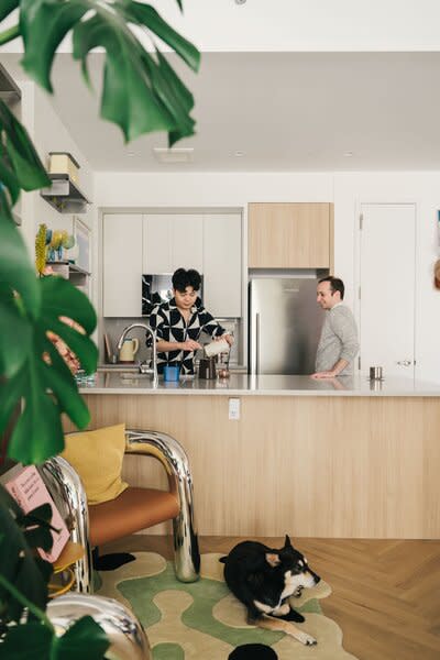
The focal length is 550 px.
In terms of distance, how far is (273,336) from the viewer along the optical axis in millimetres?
4820

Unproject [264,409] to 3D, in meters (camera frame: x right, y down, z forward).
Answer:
(0.24, 0.43, 2.94)

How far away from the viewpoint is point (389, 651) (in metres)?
1.84

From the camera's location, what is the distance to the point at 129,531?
2.06 metres

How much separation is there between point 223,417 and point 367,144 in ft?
8.48

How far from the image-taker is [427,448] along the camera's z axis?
115 inches

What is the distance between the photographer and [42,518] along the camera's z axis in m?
0.78

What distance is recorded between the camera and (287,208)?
4930 millimetres

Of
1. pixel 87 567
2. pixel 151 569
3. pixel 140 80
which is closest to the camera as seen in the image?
pixel 140 80

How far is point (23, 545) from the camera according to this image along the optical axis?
57 centimetres

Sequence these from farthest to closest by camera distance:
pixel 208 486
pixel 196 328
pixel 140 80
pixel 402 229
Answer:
pixel 402 229 → pixel 196 328 → pixel 208 486 → pixel 140 80

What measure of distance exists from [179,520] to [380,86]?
2.67 meters

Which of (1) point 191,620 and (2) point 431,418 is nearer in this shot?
(1) point 191,620

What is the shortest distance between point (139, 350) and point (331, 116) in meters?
2.72

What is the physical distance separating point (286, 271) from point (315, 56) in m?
2.61

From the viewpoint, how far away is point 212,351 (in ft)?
10.2

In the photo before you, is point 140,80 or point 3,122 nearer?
point 140,80

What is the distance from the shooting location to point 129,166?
482cm

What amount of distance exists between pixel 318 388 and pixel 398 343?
2432mm

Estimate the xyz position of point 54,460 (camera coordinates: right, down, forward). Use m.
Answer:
(-0.54, 0.42, 1.79)

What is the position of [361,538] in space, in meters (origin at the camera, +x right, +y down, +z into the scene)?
(0.75, 1.11, 2.93)

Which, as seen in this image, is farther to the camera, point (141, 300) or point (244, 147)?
point (141, 300)

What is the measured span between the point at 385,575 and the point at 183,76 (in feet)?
9.15
